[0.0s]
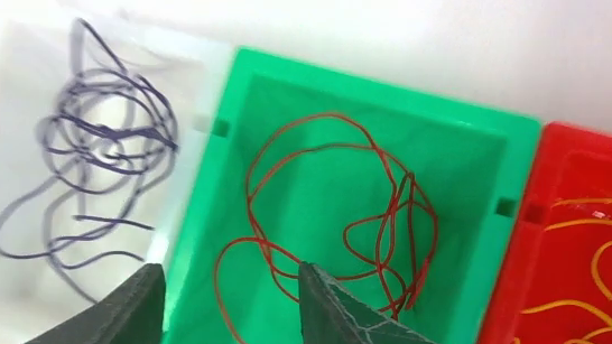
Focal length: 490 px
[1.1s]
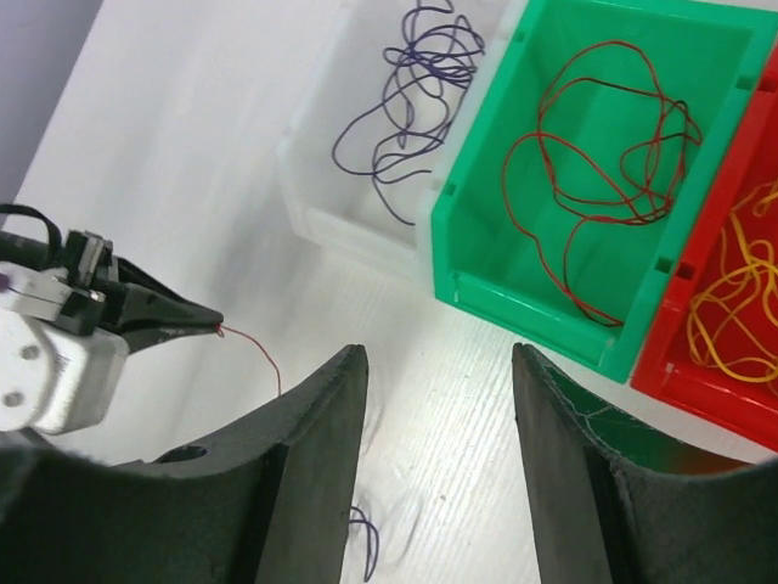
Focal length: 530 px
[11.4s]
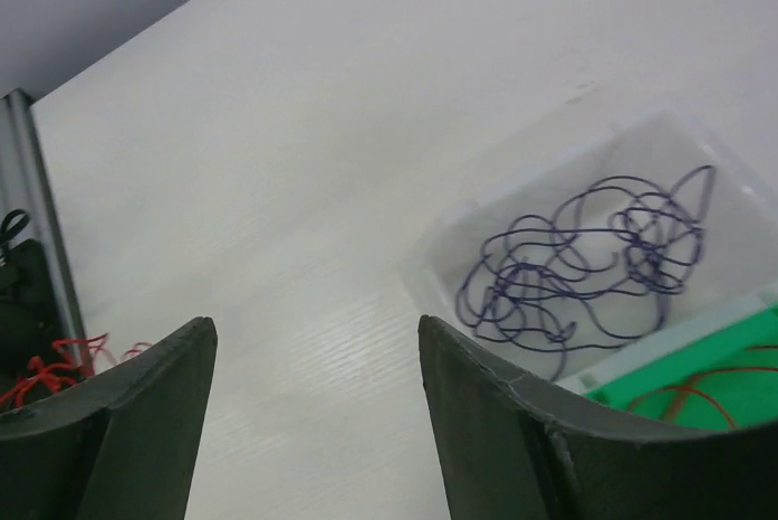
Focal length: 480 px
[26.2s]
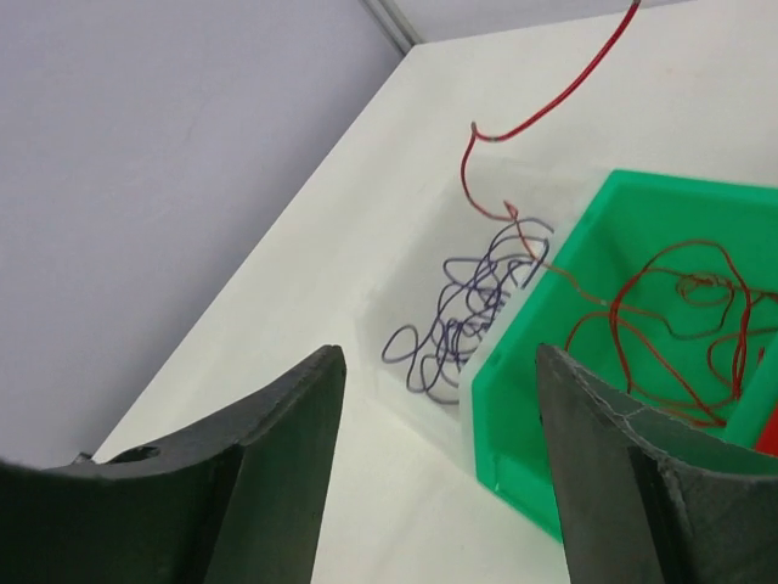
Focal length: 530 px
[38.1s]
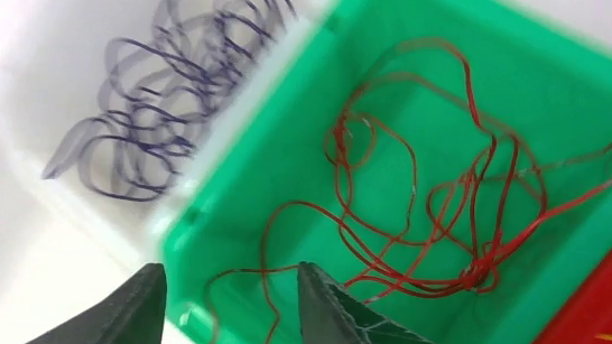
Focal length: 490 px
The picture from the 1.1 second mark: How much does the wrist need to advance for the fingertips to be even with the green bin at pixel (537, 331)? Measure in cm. 8.4 centimeters
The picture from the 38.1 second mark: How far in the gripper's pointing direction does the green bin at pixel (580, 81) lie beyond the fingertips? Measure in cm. 5.0 centimeters
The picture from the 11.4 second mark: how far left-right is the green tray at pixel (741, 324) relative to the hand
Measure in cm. right: 19.7 centimeters
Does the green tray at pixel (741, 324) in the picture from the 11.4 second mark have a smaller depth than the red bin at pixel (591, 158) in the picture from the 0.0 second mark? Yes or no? no
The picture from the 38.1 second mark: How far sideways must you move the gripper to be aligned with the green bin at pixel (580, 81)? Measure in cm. right: 11.3 centimeters
